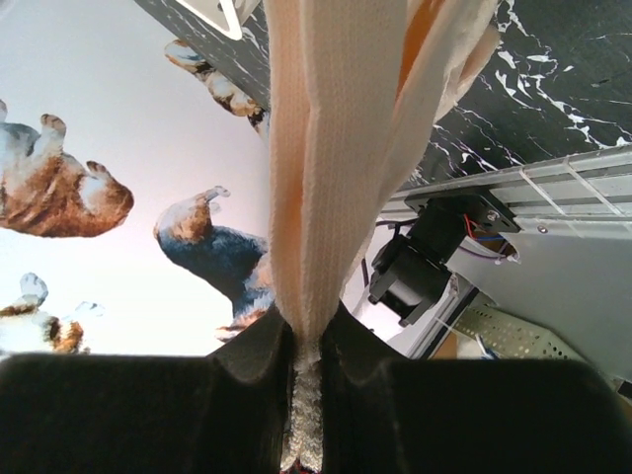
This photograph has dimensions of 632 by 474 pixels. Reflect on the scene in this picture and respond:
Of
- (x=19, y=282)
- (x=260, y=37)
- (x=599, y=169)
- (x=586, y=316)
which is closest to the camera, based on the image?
(x=599, y=169)

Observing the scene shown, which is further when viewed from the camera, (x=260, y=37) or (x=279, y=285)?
(x=260, y=37)

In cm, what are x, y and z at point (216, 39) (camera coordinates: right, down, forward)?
(-14.2, -28.7, 54.6)

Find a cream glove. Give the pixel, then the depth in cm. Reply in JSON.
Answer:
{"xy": [336, 148], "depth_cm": 8.5}

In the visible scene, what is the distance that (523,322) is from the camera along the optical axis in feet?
2.40

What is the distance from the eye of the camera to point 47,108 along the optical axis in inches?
27.21

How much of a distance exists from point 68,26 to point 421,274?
29.52 inches

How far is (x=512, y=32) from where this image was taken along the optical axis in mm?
218

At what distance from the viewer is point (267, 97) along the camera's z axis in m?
0.62

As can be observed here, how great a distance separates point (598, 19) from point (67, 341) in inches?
33.60

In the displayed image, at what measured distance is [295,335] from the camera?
96 millimetres

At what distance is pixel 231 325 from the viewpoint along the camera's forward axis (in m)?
0.77

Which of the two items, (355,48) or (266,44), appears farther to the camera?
(266,44)

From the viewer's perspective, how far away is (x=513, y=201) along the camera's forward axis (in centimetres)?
39.0

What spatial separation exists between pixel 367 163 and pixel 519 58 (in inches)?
7.95

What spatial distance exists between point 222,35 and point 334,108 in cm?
51.8

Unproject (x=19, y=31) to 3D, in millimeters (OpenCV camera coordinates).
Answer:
(-524, -370, 676)

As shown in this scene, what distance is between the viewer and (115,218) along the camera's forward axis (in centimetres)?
72.2
